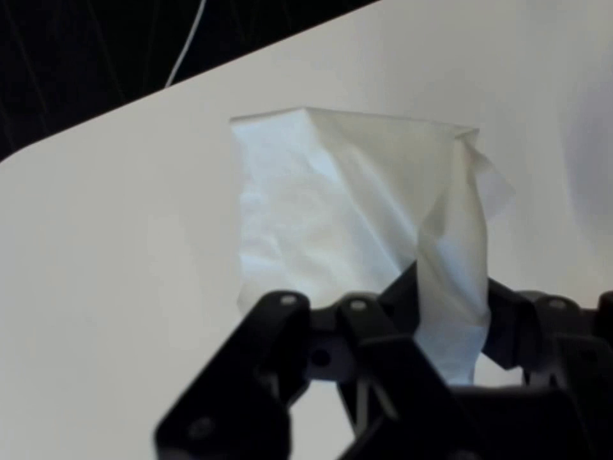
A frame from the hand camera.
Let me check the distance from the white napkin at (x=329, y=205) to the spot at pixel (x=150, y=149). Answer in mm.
~191 mm
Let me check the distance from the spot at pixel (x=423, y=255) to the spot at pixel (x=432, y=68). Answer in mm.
~169 mm
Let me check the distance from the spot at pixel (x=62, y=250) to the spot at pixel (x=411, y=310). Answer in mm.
~299 mm
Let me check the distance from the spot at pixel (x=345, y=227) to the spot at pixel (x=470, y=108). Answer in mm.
~151 mm
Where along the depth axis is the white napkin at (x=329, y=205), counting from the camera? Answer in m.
~0.176 m
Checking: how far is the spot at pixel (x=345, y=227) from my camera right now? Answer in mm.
~174 mm
